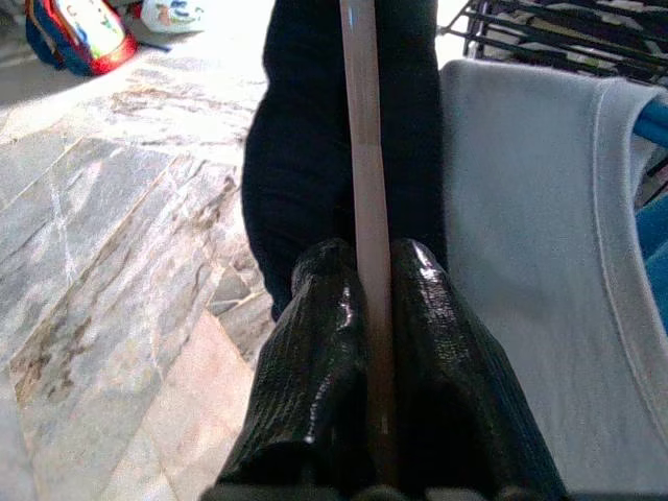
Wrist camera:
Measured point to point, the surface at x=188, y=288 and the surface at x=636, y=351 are 97 cm apart.
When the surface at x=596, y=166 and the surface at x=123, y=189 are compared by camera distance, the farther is the surface at x=123, y=189.
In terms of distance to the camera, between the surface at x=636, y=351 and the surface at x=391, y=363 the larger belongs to the surface at x=636, y=351.
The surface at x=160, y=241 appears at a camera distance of 108 cm.
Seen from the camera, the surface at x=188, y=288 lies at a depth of 100 cm.
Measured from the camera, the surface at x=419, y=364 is 6 cm away.
